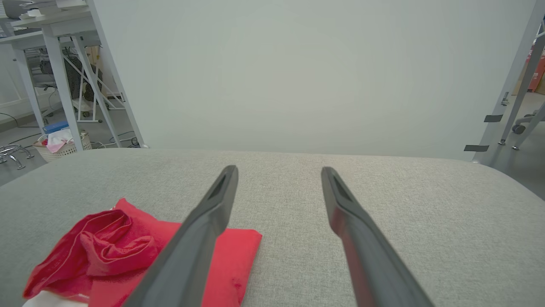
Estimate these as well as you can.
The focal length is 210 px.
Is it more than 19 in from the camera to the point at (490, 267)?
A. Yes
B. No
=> B
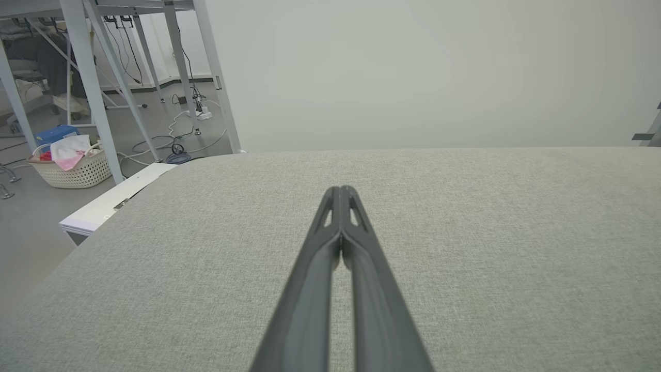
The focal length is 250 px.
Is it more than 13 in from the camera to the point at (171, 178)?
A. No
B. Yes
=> B
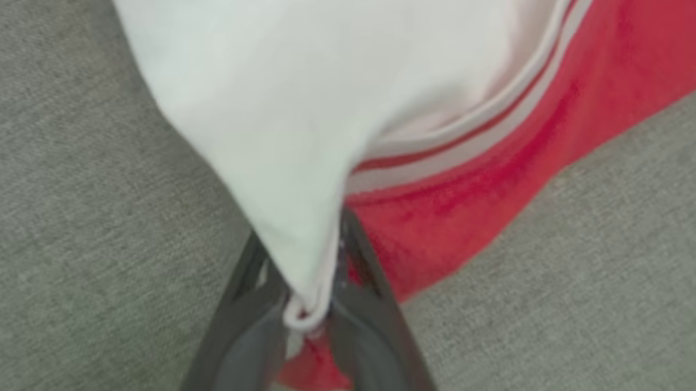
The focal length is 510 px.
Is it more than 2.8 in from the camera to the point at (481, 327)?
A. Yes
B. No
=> A
